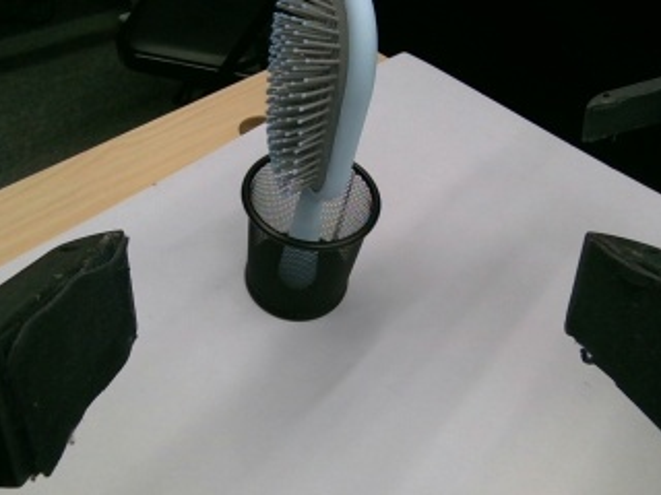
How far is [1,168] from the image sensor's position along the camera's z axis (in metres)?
1.207

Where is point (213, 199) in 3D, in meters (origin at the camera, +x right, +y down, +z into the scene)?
(-0.105, -0.044, 0.403)

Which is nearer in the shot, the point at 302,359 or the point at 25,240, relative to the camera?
the point at 302,359

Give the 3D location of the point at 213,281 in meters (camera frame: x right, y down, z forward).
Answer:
(-0.092, 0.027, 0.352)

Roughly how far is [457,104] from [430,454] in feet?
1.351

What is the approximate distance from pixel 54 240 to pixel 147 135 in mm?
165

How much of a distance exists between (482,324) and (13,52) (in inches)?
71.77

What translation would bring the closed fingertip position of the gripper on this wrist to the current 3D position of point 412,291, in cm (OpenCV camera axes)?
(6.0, 3.5, 26.2)

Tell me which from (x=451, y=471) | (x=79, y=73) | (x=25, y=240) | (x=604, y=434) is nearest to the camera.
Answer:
(x=451, y=471)

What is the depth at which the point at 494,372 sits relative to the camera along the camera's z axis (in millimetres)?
341

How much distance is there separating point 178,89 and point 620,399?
1533 mm

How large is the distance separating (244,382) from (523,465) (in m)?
0.196

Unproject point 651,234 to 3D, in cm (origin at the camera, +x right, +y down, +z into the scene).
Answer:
(32.8, -1.4, 46.0)

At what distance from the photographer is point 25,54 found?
1.514 meters

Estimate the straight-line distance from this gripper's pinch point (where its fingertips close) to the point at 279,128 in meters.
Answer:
0.134

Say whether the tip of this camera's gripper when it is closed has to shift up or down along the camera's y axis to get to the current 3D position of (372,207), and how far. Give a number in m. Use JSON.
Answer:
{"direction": "up", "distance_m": 0.028}

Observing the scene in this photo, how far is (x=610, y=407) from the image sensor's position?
337 mm

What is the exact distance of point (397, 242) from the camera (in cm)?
40.4

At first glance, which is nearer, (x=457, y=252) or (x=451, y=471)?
(x=451, y=471)

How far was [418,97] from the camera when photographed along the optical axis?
54.5 cm

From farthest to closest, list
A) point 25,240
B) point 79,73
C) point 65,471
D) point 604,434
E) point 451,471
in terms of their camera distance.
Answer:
1. point 79,73
2. point 25,240
3. point 604,434
4. point 451,471
5. point 65,471

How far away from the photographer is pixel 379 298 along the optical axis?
36.6 centimetres

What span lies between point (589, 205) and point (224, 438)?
424 mm

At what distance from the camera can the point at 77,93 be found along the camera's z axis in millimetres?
1430

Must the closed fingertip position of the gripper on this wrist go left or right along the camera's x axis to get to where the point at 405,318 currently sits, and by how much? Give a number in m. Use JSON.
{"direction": "right", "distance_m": 0.052}

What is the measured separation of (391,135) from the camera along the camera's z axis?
19.45 inches

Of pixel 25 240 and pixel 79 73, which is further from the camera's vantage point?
pixel 79 73
